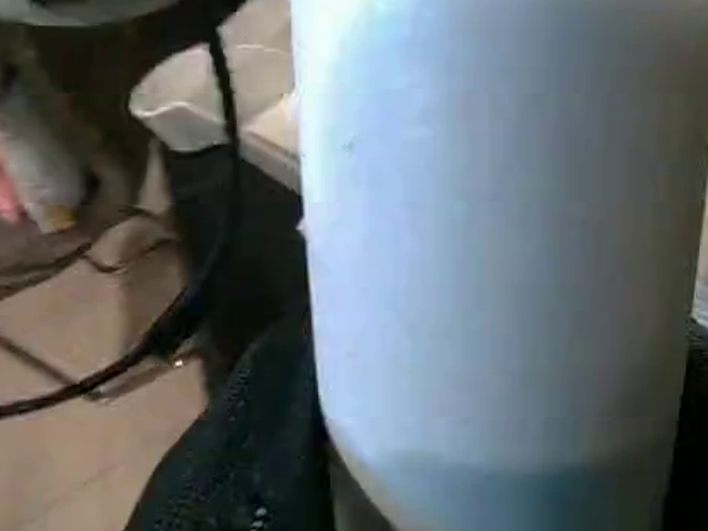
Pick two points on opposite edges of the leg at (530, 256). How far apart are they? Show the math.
Physical size ≈ 3.8 cm
Opposite edges: (308, 256), (696, 256)
Apparent size = 696 - 308 = 388 px
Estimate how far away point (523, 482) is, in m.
0.065
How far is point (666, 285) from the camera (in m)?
0.064
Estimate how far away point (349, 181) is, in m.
0.060
